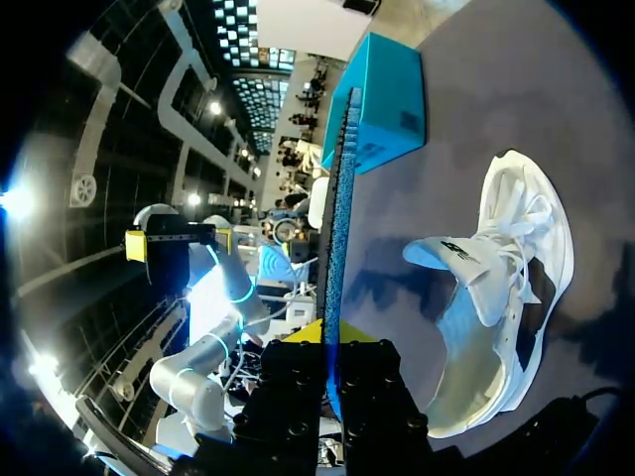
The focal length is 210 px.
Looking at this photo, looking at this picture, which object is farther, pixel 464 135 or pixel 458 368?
pixel 464 135

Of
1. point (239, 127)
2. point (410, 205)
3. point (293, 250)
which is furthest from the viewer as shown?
point (239, 127)

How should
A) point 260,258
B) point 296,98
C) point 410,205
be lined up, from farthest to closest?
point 296,98
point 260,258
point 410,205

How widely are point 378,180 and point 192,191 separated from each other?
6.730 metres

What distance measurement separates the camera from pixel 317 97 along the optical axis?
17.838 feet

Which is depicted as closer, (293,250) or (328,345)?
(328,345)

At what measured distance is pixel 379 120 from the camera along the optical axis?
323 mm

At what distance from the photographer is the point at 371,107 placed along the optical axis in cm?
31.5

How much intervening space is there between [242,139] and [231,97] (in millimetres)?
1765

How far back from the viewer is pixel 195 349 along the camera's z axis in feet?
1.307

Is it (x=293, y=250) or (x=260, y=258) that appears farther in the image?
(x=260, y=258)

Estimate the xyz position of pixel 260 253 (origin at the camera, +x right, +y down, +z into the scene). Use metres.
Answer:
(-1.141, 0.152, 3.219)

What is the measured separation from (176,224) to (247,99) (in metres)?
7.964

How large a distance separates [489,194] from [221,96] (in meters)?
8.079

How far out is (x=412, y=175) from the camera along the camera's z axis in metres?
0.399

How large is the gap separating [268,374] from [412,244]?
0.330 ft

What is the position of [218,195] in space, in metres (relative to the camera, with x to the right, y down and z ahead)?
(-3.888, -1.658, 6.325)

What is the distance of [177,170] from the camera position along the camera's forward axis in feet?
14.494

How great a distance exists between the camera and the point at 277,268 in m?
3.125

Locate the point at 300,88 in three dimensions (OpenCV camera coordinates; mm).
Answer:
(-1012, -5003, 5323)

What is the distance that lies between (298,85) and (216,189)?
447.7 cm

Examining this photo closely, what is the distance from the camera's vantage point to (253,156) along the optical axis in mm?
6769

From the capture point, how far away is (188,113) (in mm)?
4017
